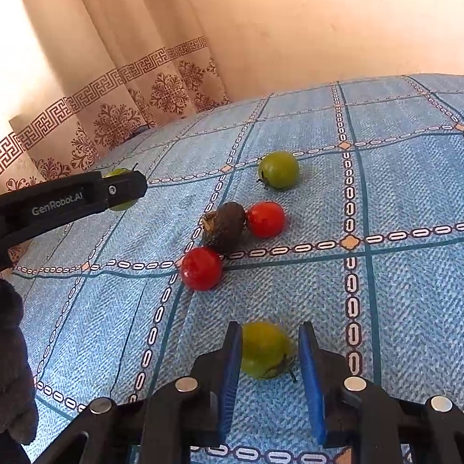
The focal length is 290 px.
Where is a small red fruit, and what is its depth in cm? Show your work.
Position in the image: (266, 218)
Edge pixels: (247, 222), (285, 217)
Span in pixels = √((285 − 247)² + (222 − 217)²) = 38 px
True span ≈ 2.7 cm
Distance from the camera = focal length × true span ÷ span in pixels = 290 × 2.7 ÷ 38 = 20.6 cm
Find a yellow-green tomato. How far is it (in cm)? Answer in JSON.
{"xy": [266, 346], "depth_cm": 12.1}
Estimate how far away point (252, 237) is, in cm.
20.9
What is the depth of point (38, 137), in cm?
41.6
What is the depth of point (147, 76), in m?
0.635
